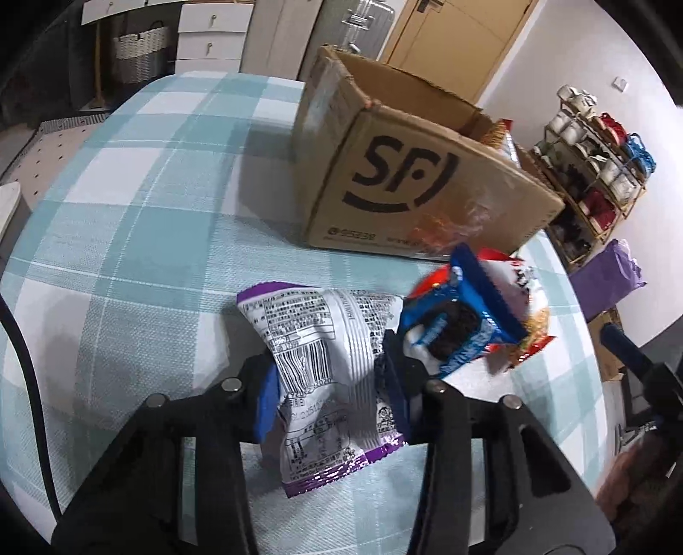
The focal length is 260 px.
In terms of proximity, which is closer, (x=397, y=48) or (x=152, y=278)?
(x=152, y=278)

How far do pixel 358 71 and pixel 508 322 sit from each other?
0.258 meters

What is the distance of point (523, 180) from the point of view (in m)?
0.141

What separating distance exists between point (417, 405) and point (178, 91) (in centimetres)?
43.5

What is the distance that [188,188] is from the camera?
0.175 m

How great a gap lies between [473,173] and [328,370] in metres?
0.138

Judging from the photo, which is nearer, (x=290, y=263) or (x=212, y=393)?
(x=212, y=393)

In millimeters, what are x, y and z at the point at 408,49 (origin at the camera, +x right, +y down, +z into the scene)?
(553, -1676, 1418)

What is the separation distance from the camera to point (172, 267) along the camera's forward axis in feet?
0.452

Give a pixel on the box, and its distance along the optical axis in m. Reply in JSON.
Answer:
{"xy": [409, 188], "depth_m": 0.144}

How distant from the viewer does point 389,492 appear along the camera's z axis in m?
0.103

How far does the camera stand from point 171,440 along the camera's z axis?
0.162ft

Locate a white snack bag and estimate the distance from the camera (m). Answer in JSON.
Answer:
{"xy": [323, 349], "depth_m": 0.099}

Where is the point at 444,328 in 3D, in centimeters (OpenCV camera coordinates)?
(6.3, 3.4, 14.1)

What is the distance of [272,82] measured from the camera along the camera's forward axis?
1.152 feet

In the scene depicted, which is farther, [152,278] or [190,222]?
[190,222]

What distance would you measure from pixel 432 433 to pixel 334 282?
0.123m

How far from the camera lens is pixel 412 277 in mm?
197

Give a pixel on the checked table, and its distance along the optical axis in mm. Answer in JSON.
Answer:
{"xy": [128, 221], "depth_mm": 142}

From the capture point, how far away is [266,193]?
197 millimetres
